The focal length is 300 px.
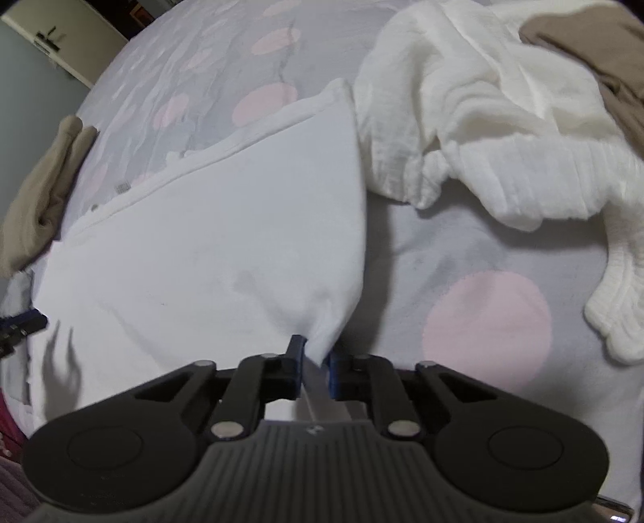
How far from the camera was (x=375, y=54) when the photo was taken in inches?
6.05

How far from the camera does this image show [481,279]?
14.7 centimetres

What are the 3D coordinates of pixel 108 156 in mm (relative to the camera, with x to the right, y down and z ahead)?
(-348, -192, 382)

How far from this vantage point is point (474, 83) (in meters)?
0.133

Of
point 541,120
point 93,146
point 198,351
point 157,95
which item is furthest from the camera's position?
point 93,146

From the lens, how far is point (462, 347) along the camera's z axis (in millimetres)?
141

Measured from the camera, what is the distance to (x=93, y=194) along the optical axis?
35.9cm

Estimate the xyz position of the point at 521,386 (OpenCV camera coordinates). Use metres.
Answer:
(0.105, 0.059, 0.122)

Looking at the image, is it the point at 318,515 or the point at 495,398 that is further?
the point at 495,398

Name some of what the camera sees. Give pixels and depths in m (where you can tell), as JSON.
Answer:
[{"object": "flat white cotton garment", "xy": [209, 250], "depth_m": 0.191}, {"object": "brown cloth", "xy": [583, 36]}]

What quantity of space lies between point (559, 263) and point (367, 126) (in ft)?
0.456

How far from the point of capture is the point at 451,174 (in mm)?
148

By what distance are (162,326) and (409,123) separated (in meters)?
0.210

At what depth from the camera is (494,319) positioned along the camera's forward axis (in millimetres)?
138

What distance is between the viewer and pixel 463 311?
0.478 ft

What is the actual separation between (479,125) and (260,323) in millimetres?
160

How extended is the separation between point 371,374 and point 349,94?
0.158 meters

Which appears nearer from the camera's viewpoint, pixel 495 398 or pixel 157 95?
pixel 495 398
